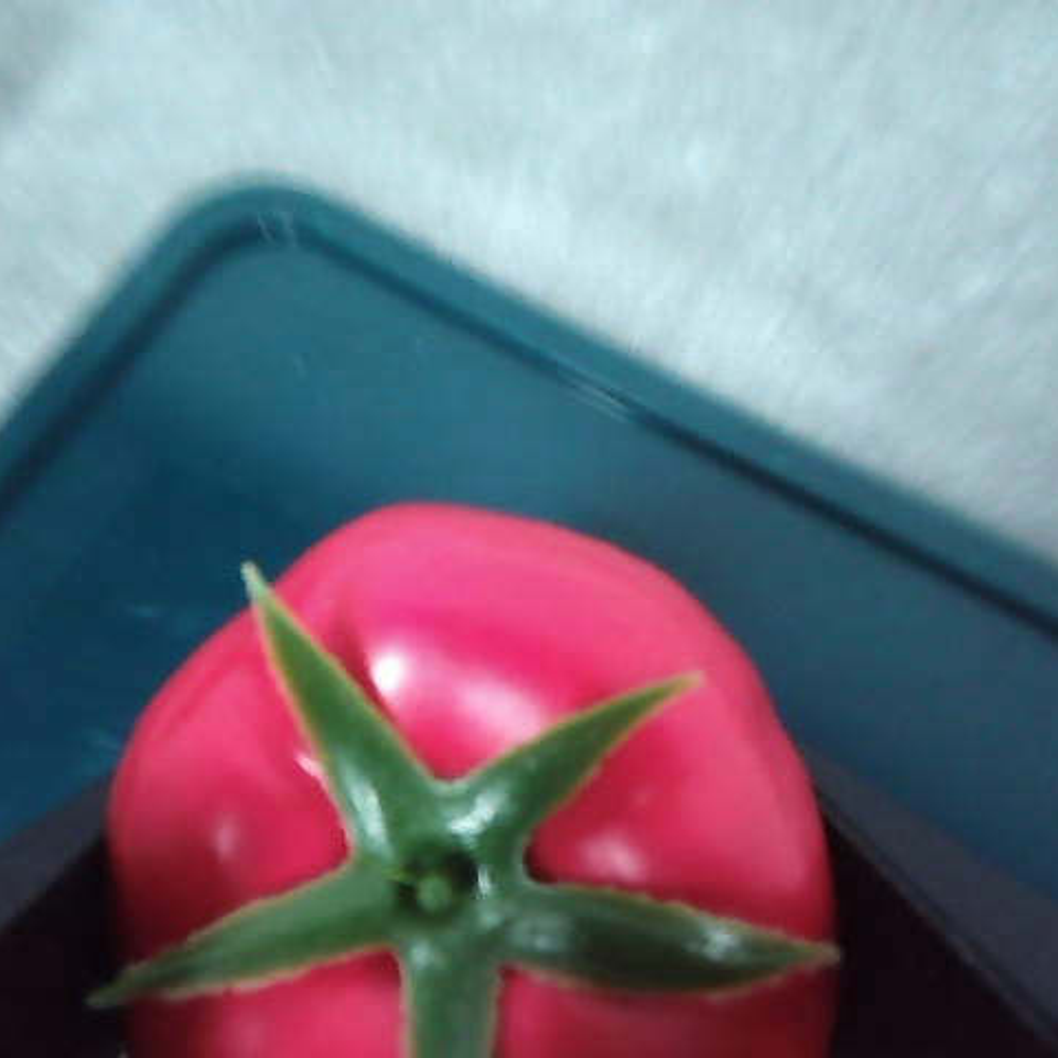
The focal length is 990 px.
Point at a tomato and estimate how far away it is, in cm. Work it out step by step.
Location: (483, 627)
Opposite edges: (115, 781), (807, 781)
Apparent size = 807 - 115 = 692 px
True size ~ 6.2 cm
Depth = focal length * true size / apparent size = 990 * 6.2 / 692 = 8.9 cm
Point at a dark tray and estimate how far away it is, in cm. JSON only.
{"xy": [292, 373], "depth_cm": 20.8}
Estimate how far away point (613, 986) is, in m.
0.07
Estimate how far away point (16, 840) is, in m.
0.10
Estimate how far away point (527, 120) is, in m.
0.23
